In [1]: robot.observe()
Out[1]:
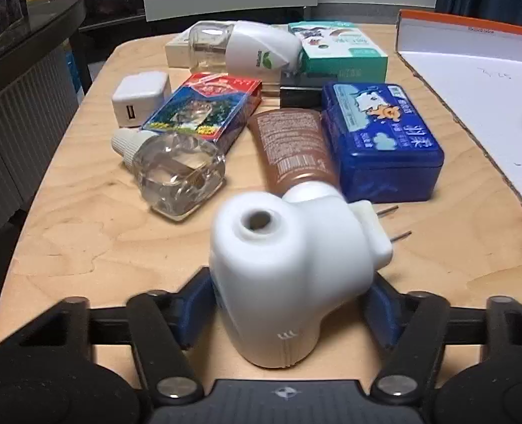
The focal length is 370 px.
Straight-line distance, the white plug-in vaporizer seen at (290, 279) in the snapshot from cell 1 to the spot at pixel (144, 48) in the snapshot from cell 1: 30.6 centimeters.
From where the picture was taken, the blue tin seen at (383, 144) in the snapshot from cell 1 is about 15.6 centimeters away.
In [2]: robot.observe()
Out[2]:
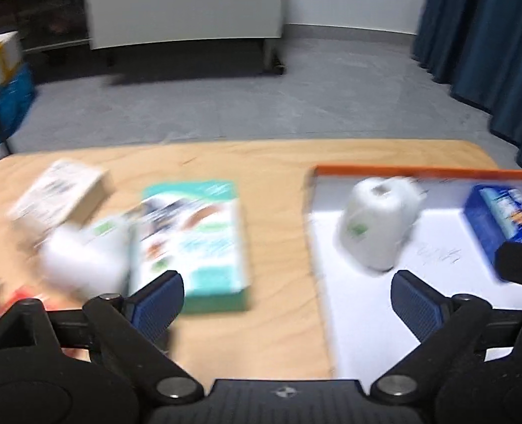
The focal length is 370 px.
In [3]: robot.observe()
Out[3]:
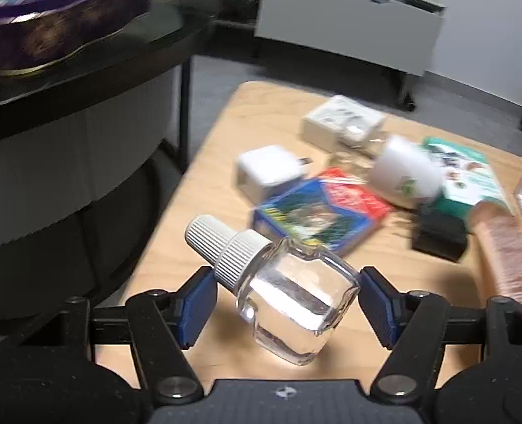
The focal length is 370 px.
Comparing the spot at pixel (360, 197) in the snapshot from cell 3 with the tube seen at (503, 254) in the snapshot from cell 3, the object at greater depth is the spot at pixel (360, 197) in the snapshot from cell 3.
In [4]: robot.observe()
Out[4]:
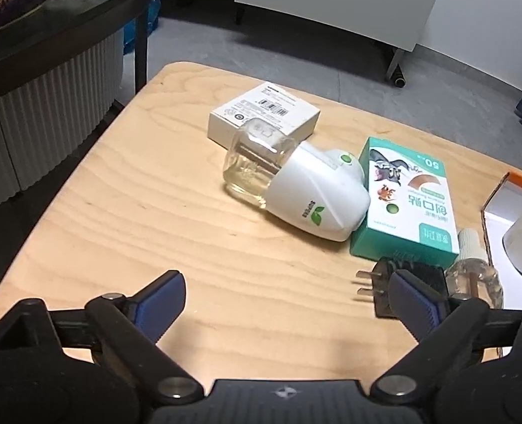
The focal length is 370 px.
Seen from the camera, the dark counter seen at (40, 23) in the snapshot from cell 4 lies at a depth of 26.0 centimeters.
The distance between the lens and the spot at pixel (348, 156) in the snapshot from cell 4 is 24.1 centimeters.
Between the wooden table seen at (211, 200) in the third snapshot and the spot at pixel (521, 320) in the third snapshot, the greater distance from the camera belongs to the wooden table seen at (211, 200) in the third snapshot.
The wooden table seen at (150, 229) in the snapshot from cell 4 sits 22.5 centimeters from the camera.
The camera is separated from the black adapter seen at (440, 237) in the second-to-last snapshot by 24.8 centimeters.
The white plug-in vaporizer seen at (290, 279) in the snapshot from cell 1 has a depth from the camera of 10.0 centimeters.
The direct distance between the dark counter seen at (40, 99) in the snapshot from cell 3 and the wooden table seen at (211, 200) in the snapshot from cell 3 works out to 15.6 centimeters.
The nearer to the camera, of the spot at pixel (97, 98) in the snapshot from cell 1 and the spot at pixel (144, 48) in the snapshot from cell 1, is the spot at pixel (97, 98) in the snapshot from cell 1.
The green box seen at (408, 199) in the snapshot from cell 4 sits 24.2 centimeters from the camera.
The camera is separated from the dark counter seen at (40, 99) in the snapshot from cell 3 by 24.1 centimeters.
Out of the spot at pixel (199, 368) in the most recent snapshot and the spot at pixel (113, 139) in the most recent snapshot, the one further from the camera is the spot at pixel (113, 139) in the most recent snapshot.
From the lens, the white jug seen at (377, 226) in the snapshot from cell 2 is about 23.8 centimeters away.
